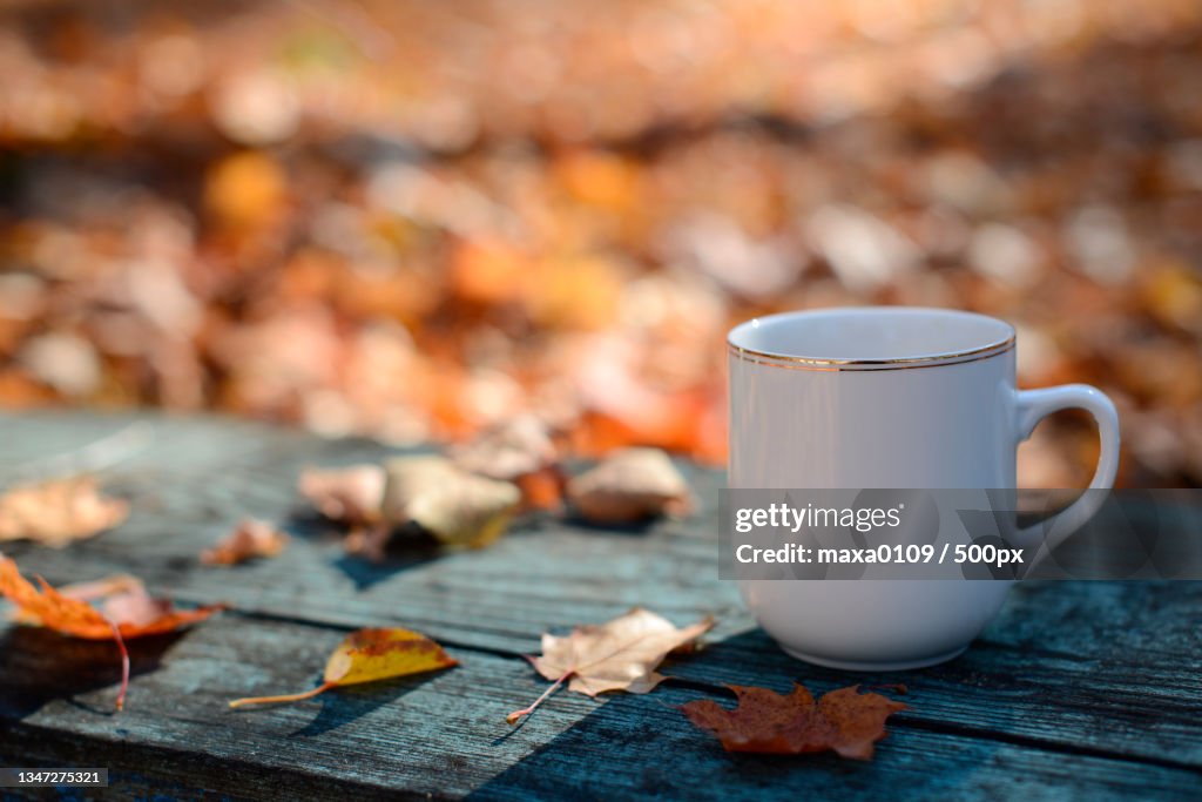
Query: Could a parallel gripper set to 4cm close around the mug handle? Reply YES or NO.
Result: YES
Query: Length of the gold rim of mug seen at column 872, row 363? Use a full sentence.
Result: The physical length of the gold rim of mug seen at column 872, row 363 comes to roughly 7.9cm.
